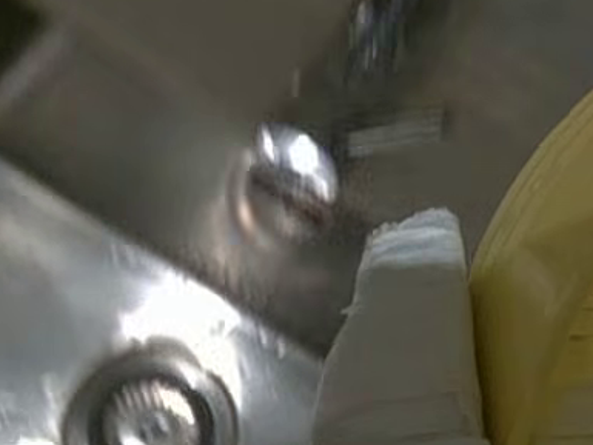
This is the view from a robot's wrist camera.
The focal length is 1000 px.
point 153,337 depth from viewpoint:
72.9 cm
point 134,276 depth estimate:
74.6 cm
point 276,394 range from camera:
72.8 cm
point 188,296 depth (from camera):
74.7 cm
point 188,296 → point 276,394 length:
9.8 cm
